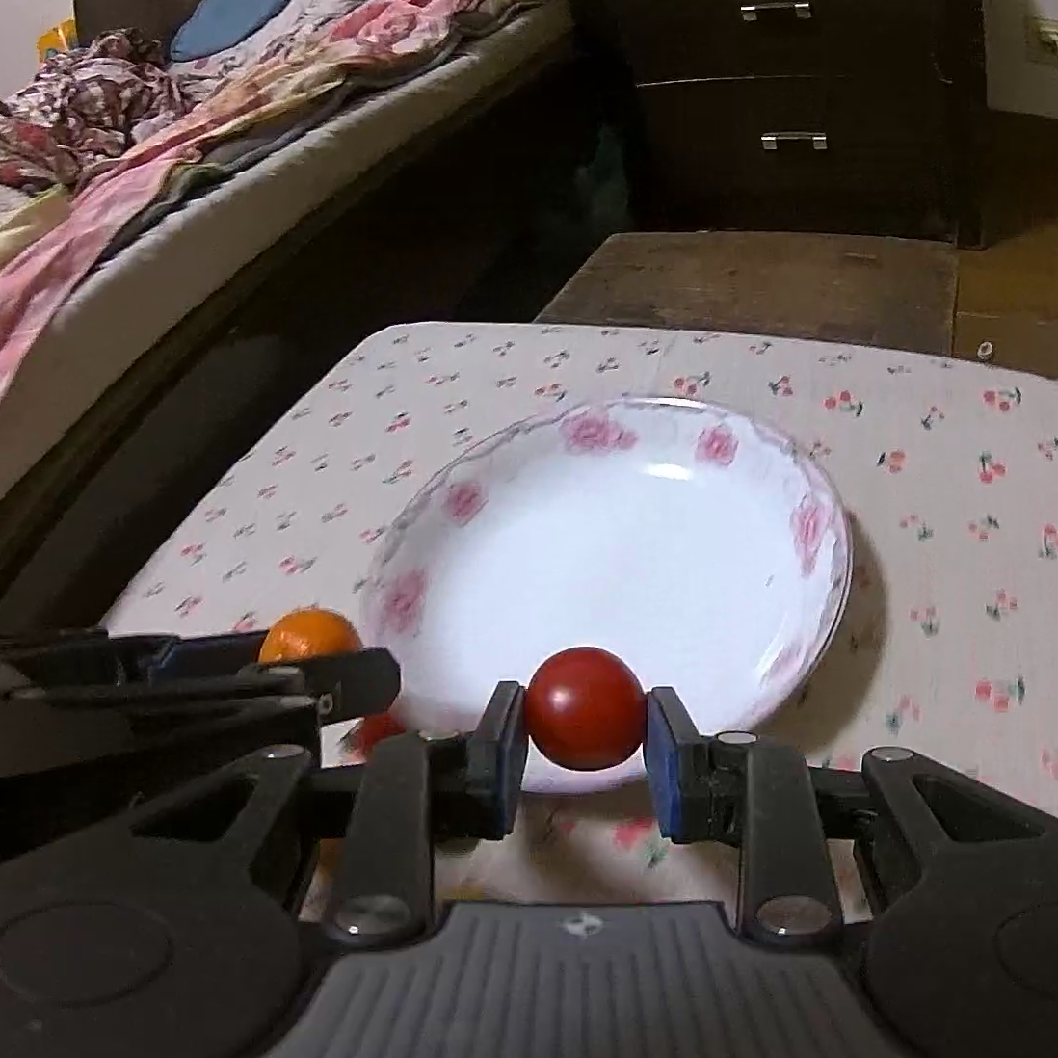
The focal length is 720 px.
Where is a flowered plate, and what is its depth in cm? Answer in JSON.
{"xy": [679, 538], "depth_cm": 29.7}
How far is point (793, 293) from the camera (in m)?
0.440
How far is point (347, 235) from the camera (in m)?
0.553
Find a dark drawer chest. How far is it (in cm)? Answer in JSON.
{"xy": [803, 67], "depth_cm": 78.9}
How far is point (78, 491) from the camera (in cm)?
36.0
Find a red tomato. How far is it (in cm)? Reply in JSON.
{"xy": [583, 707], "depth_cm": 13.6}
